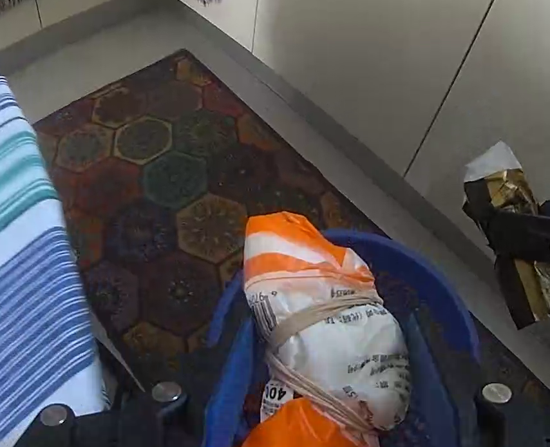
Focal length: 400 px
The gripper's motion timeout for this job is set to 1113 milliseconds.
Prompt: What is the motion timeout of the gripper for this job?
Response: The motion timeout of the gripper is 1113 milliseconds.

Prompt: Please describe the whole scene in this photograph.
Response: A bundle wrapped in white and orange printed plastic and bound with bands is positioned over a round blue container. The floor beneath has a dark rug or mat with a hexagonal pattern, and pale cabinet-like panels stand behind it. A striped cloth is visible on the left, and a dark gripper part with a shiny gold wrapper appears on the right.

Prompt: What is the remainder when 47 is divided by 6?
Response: The remainder when 47 is divided by 6 is 5.

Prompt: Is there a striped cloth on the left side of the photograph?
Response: Yes, there is.

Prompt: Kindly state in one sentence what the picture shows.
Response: The picture shows a banded plastic-wrapped bundle above a blue container on a patterned floor covering, with a striped cloth to the left.

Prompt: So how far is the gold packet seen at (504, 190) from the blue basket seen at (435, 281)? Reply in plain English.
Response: Roughly 23.4 centimetres.

